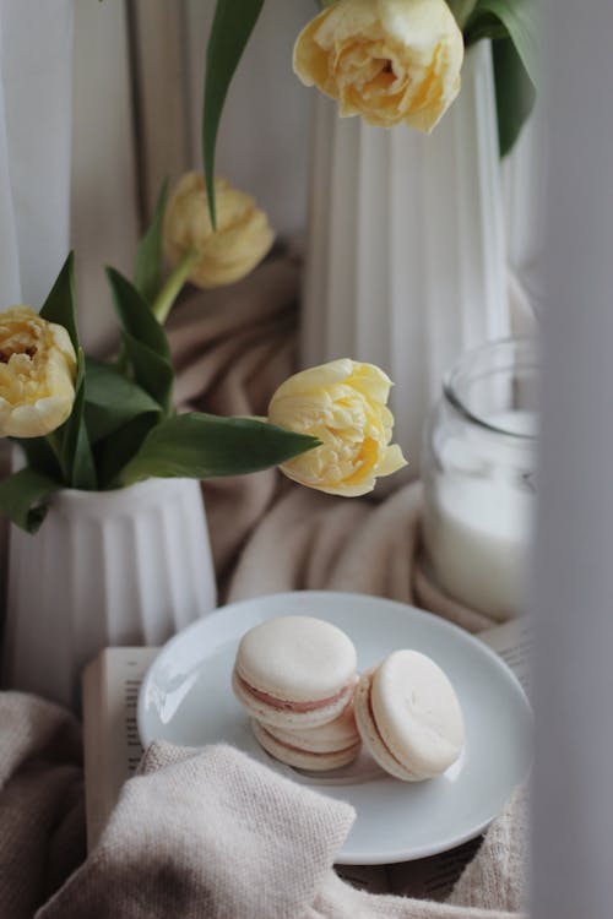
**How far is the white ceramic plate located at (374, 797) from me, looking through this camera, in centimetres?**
75.1 cm.

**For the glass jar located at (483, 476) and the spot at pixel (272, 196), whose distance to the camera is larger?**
The spot at pixel (272, 196).

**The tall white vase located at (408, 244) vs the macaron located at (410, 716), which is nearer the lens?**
The macaron.

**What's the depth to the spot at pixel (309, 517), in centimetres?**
92.7 cm.

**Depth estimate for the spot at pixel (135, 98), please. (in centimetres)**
95.5 cm.

